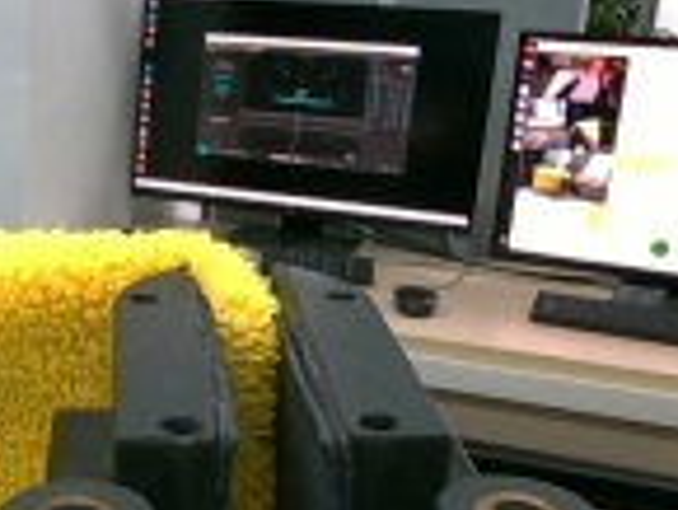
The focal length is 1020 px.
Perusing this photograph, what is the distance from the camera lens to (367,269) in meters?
1.664

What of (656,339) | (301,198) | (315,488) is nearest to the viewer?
(315,488)

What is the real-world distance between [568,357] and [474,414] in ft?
0.447

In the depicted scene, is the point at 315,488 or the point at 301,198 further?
the point at 301,198

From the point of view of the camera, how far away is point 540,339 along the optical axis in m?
1.422

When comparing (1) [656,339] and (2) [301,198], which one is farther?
(2) [301,198]

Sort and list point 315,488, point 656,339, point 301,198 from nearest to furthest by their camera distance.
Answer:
1. point 315,488
2. point 656,339
3. point 301,198

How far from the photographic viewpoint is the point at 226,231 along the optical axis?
189.4cm

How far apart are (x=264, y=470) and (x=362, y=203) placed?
5.499 feet

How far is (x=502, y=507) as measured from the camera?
75mm

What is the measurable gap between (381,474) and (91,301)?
0.044m

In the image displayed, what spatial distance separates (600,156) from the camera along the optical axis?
164.1 cm

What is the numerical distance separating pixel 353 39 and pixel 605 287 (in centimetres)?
57.4

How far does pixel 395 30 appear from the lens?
1.713 m

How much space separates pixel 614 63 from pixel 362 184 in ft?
1.397

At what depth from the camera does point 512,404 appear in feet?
4.427

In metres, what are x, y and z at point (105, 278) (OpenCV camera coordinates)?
(-0.025, 0.002, 0.107)

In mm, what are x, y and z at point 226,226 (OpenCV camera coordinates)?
(-216, -53, 1915)

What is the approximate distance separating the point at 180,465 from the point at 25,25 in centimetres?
140.9

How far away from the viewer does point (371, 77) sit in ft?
5.678

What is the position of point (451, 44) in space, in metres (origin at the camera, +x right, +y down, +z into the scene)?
(0.169, -0.335, 1.697)

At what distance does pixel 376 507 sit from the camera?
79mm
